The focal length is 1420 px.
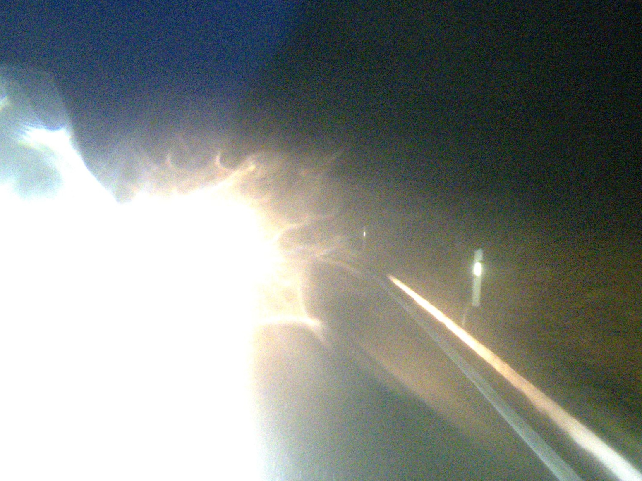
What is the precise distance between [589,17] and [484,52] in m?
14.6

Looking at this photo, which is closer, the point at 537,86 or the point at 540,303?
the point at 540,303

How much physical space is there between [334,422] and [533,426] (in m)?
1.50

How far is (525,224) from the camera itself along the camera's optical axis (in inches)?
1371

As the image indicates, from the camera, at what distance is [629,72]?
2920 cm

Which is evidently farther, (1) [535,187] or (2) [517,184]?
(2) [517,184]

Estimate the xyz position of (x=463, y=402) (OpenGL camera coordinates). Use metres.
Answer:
(1.16, -1.32, -11.61)

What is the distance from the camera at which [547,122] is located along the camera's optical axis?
3727 cm

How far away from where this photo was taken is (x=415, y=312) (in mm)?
23080

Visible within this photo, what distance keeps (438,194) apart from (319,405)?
144ft

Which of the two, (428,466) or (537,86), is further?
(537,86)

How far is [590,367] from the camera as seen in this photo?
14114 mm

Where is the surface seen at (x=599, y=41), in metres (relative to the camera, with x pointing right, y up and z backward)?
(6.14, 4.38, -31.18)

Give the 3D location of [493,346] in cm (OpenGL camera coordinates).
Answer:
(197, -120, -1614)

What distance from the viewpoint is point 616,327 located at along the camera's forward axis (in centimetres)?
1739

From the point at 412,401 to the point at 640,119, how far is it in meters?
19.1

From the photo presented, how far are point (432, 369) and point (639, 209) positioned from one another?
48.4ft

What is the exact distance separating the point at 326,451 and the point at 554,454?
1507mm

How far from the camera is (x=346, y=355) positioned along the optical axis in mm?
16075

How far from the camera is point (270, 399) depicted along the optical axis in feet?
40.2

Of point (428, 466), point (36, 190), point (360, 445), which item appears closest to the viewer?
point (428, 466)

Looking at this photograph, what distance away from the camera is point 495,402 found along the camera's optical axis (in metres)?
12.1

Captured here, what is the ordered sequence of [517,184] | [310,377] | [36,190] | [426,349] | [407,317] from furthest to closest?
[517,184] > [407,317] > [36,190] > [426,349] > [310,377]
